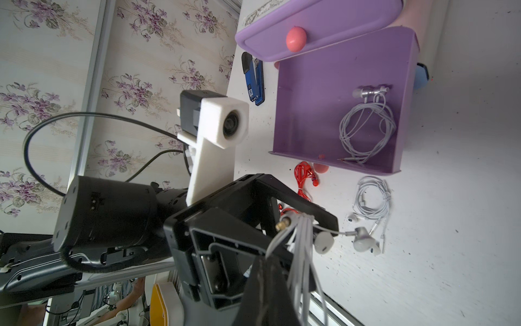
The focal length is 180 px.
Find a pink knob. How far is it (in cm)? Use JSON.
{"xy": [295, 38], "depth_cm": 20.6}
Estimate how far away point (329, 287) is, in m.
0.33
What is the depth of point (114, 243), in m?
0.16
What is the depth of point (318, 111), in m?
0.32
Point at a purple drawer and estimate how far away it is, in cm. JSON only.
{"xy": [321, 76], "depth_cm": 30.9}
